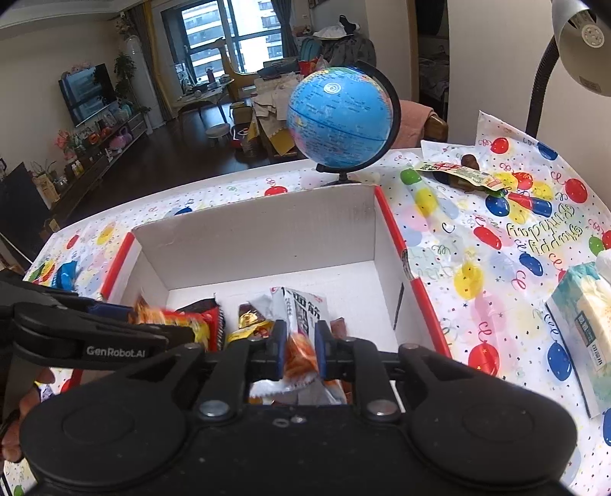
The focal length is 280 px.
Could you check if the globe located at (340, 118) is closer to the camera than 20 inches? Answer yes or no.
yes

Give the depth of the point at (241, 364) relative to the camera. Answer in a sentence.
I'd say 3.1 inches.

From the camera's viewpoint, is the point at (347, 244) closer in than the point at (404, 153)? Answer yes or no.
yes

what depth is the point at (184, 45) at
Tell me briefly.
134.5 inches or so.

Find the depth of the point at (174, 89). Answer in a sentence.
It's about 150.6 inches away.

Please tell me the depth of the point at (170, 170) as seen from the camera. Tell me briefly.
Looks like 98.1 inches.

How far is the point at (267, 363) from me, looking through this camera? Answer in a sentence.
It's about 3.6 inches away.

